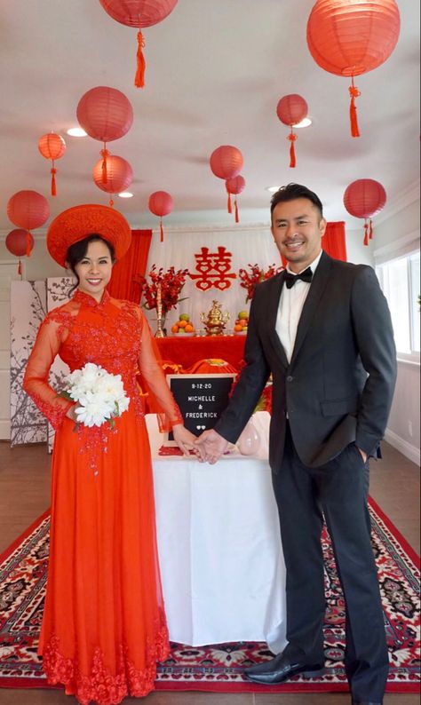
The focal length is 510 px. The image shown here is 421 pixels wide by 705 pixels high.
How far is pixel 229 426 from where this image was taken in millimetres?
1854

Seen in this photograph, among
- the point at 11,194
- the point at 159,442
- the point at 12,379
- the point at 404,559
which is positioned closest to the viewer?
the point at 159,442

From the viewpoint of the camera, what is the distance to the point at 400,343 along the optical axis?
19.0 ft

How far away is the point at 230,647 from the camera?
2.01 metres

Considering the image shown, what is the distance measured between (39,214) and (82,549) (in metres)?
2.96

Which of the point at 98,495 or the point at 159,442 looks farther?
the point at 159,442

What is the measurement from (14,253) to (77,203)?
0.93 m

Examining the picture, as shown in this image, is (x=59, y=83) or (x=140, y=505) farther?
(x=59, y=83)

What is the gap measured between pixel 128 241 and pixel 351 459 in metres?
1.11

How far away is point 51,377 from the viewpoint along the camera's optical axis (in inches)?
231

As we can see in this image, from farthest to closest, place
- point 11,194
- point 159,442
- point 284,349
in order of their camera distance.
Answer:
point 11,194
point 159,442
point 284,349

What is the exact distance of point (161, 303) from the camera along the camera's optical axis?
20.2ft

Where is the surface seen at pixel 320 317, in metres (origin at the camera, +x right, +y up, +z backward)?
(0.34, 0.11, -1.55)

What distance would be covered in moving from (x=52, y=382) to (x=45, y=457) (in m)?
0.85

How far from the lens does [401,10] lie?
7.45 feet

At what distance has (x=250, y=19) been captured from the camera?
7.73 ft

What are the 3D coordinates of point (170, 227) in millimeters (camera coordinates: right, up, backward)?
(-535, 1652, -6695)

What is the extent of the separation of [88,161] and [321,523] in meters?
3.66

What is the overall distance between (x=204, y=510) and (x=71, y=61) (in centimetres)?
241

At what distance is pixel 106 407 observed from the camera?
160 cm

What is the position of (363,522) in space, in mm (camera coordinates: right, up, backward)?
(472, -524, -1560)

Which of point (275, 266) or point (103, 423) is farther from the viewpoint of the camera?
point (275, 266)

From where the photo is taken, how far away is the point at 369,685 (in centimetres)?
154
